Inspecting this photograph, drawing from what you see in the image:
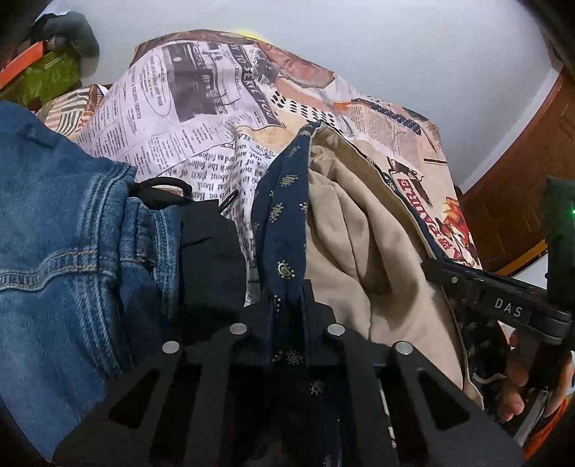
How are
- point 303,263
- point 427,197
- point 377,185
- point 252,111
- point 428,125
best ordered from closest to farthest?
point 303,263, point 377,185, point 252,111, point 427,197, point 428,125

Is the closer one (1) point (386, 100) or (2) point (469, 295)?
(2) point (469, 295)

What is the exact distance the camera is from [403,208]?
0.179 meters

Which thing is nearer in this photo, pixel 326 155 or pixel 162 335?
pixel 162 335

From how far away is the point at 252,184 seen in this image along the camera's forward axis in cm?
18.2

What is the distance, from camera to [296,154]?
147mm

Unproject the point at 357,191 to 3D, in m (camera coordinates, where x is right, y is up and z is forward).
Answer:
(0.057, 0.034, 0.175)

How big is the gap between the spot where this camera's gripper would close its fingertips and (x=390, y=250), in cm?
8.3

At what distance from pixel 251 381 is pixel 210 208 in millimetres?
137

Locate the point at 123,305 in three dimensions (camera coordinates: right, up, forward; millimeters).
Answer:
(-75, -34, 76)

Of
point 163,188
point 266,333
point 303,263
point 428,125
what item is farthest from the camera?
point 428,125

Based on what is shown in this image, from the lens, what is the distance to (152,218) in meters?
0.125

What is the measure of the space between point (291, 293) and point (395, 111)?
0.493 metres

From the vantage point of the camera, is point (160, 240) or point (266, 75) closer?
point (160, 240)

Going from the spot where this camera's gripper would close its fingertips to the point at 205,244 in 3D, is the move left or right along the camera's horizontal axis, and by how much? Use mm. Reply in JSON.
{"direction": "left", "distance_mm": 59}

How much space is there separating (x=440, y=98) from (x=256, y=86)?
1385 millimetres

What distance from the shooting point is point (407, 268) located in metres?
0.146

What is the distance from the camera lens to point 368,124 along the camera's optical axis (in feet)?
1.146

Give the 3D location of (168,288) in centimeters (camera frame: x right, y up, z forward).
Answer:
(-6.9, -3.2, 11.0)

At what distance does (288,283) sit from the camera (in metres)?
0.107

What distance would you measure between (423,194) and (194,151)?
1.248 feet

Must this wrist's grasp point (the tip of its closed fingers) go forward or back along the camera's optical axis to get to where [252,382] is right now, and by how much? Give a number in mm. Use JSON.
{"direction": "back", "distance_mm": 70}

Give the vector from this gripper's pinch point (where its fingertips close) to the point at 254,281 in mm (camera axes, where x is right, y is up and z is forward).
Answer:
(-23, 0, 21)

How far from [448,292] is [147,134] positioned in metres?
0.324

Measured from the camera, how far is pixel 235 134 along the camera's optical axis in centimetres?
22.5

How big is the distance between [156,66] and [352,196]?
0.300 m

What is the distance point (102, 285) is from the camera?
0.069 metres
